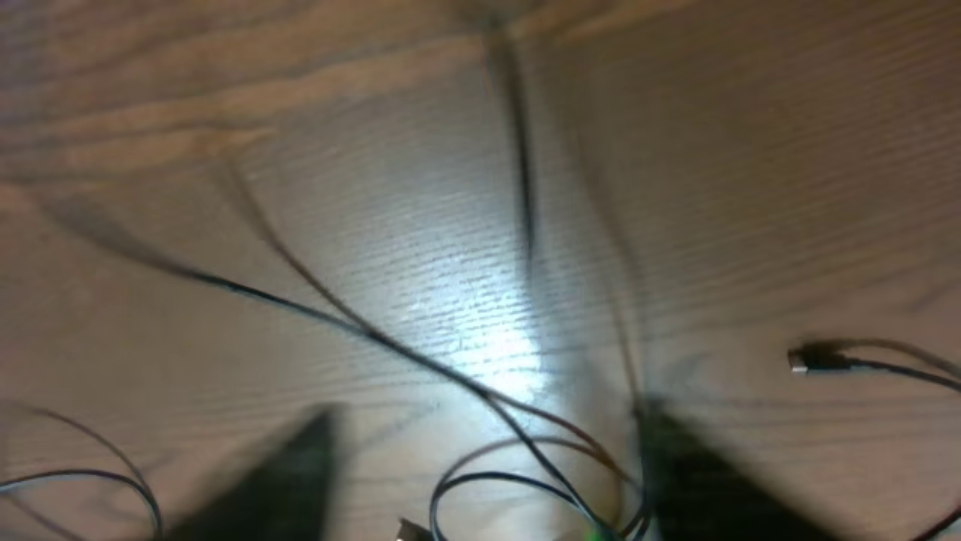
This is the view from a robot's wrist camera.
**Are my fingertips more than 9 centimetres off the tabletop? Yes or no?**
yes

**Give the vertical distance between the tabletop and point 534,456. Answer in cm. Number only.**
0.0

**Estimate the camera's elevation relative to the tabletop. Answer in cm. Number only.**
23.9

